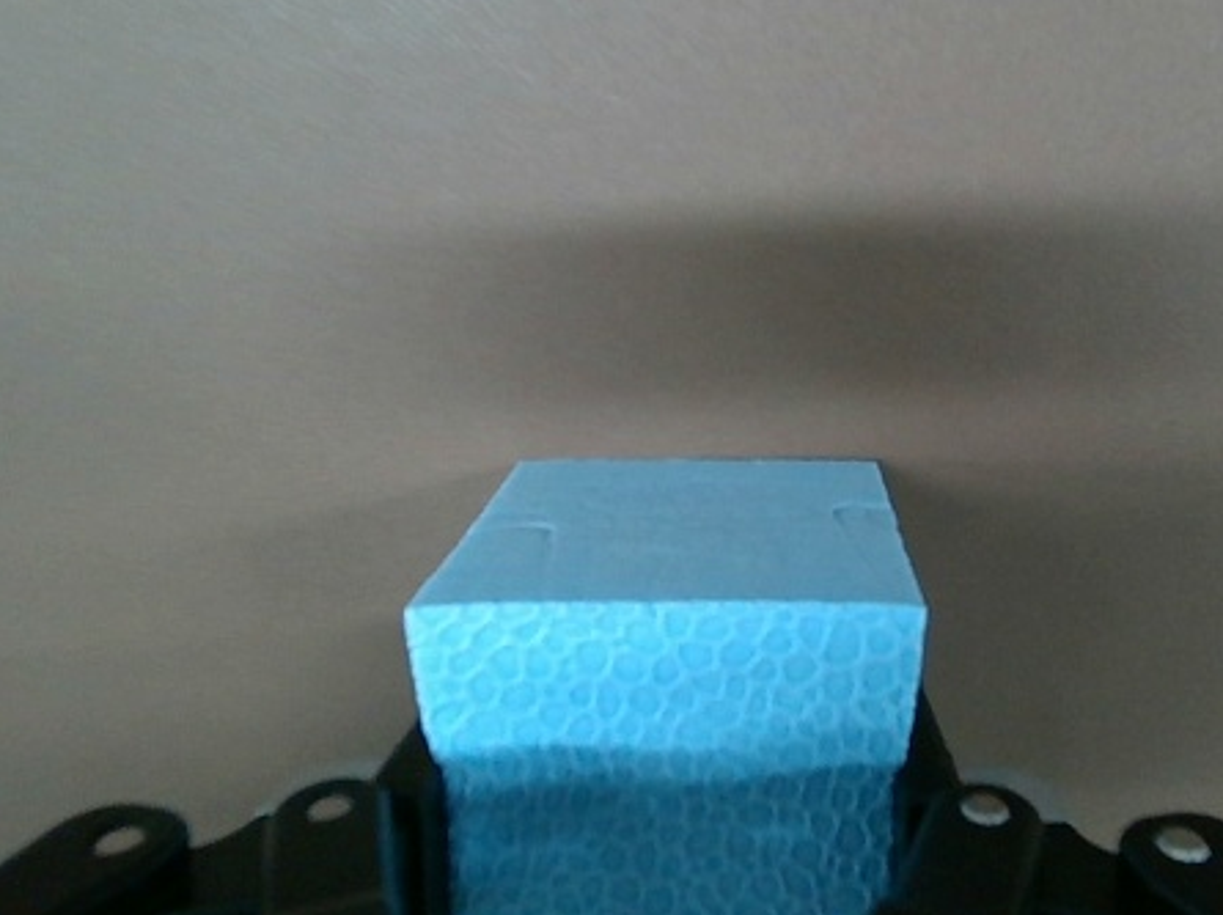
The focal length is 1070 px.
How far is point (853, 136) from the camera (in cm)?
16.8
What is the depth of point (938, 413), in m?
0.179
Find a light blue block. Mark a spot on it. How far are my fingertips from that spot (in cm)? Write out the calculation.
Where the fingertips would meet: at (686, 708), depth ≈ 16.4 cm
Light blue block: at (669, 649), depth ≈ 12.5 cm
Ahead = object depth - fingertip depth = 12.5 - 16.4 = -3.9 cm
Right of the fingertips ≈ 0.0 cm
Down from the fingertips ≈ -2.2 cm
Distance = √(ahead² + right² + down²) = √((-3.9)² + 0.0² + (-2.2)²) = 4.5 cm
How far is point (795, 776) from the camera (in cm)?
12.9
